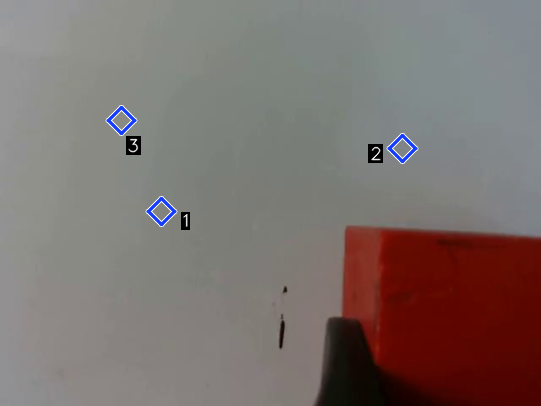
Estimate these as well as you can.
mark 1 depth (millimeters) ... 157
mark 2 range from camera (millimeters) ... 156
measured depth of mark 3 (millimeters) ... 158
